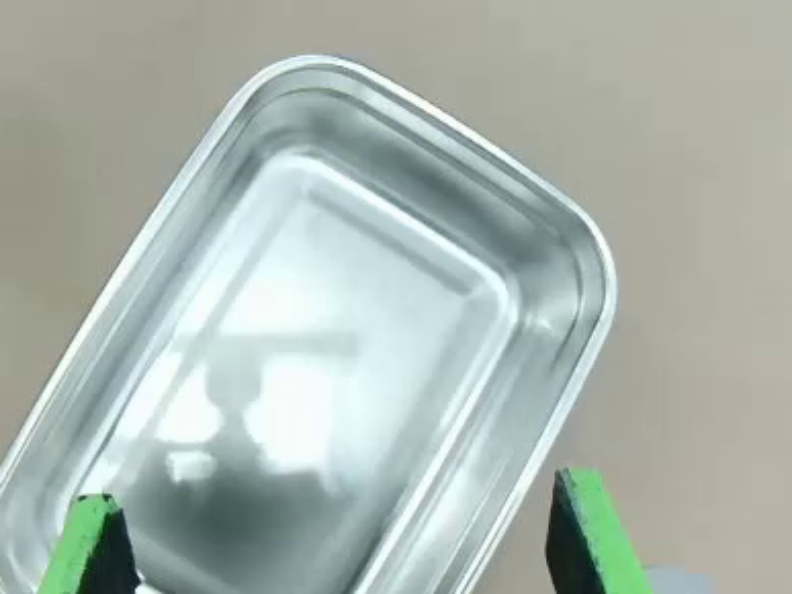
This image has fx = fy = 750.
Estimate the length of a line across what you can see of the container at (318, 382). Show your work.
Actual span: about 12.4 cm
Opposite edges: (103, 293), (502, 532)
Span in the image = sqrt((502 - 103)^2 + (532 - 293)^2) = 465 px
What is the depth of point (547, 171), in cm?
26.6
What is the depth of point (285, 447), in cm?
24.2
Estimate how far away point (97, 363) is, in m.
0.20
